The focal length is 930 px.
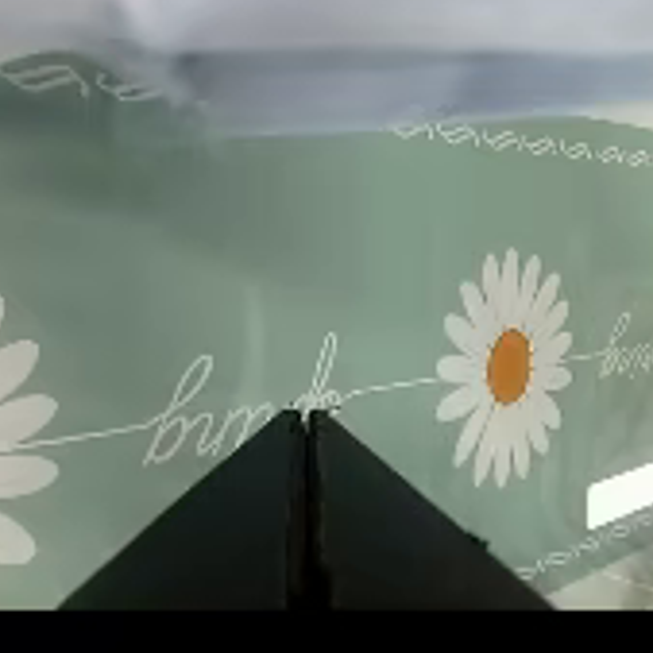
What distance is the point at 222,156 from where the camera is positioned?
338 millimetres

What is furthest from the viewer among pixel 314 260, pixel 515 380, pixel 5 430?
pixel 515 380

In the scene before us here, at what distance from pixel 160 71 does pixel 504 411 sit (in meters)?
0.255

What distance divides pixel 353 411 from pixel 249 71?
14.8 centimetres

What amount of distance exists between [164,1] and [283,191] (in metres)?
0.084

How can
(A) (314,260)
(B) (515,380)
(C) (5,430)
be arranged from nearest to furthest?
1. (C) (5,430)
2. (A) (314,260)
3. (B) (515,380)

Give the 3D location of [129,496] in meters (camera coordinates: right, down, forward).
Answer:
(-0.068, 0.059, 0.321)

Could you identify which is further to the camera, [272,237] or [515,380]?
[515,380]

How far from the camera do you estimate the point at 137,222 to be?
314 millimetres

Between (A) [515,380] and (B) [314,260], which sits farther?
(A) [515,380]

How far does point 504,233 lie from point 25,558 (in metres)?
0.278

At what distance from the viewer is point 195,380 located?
33.7cm

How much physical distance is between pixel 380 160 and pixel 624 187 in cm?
21.3

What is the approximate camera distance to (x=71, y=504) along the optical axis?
30.6 cm

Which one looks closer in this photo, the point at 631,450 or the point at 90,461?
the point at 90,461

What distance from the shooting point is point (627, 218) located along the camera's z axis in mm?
553

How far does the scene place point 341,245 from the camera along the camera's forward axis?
38.5 centimetres

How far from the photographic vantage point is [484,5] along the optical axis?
44.0 cm

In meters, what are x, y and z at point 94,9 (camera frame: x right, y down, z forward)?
(-0.075, -0.103, 0.297)

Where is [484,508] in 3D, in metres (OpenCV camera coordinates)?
(0.080, 0.092, 0.472)

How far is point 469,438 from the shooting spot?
0.457 meters

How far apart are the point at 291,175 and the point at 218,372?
0.271ft

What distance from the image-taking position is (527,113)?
0.472 meters
